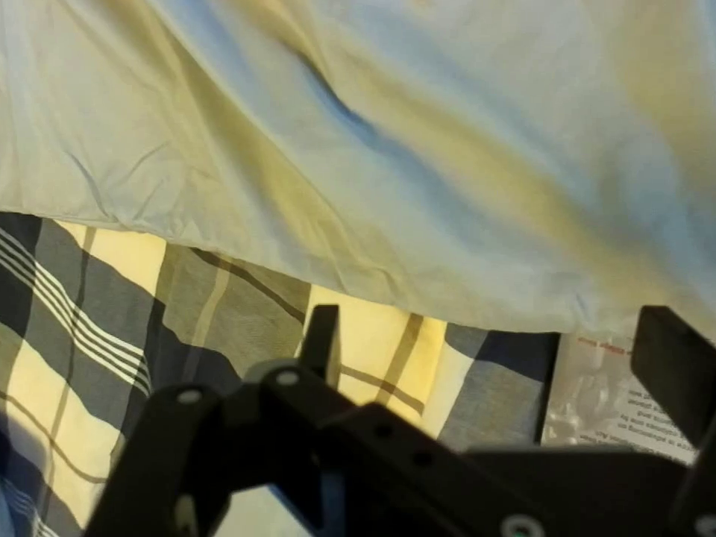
1. Is the spot at pixel (x=625, y=306) nearer to the camera than the spot at pixel (x=0, y=415), or the other way round?
the spot at pixel (x=625, y=306)
2. What's the z-distance of the large grey cloth @ (x=377, y=149) from the camera? If it isn't there, say "N/A".
10.8 in
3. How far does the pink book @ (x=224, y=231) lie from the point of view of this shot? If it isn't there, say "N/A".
N/A
4. Give the depth of the spot at pixel (x=11, y=412) relative to the camera.
24.5 in
